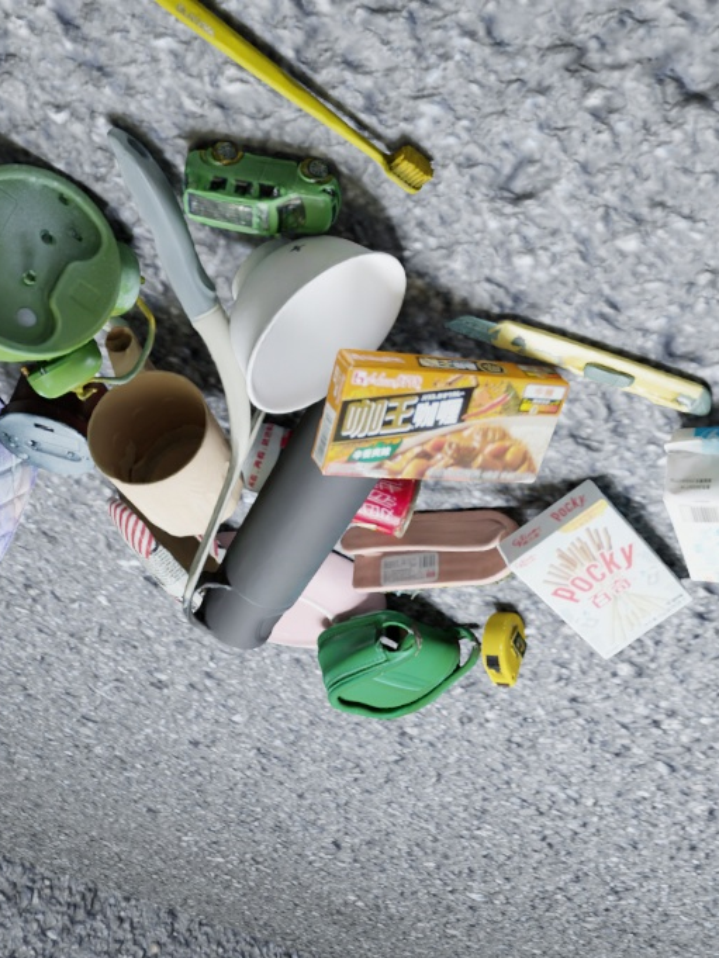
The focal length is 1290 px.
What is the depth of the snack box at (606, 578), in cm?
97.5
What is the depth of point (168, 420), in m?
0.856
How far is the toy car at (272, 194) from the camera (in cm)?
72.8
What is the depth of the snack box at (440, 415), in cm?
80.5
